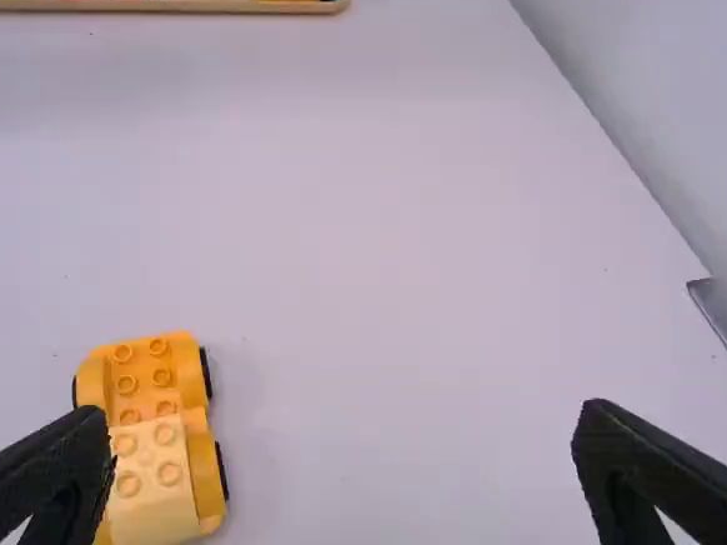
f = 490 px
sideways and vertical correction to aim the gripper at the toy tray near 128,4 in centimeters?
Left 18.4 centimeters, up 8.1 centimeters.

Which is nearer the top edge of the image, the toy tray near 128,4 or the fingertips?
The toy tray near 128,4.

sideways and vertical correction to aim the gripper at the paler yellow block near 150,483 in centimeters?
Left 7.8 centimeters, down 9.7 centimeters.

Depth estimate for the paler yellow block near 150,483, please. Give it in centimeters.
About 19.5 centimeters.

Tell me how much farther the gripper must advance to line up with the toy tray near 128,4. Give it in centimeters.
About 39.1 centimeters.

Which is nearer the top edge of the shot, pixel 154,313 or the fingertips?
Pixel 154,313.

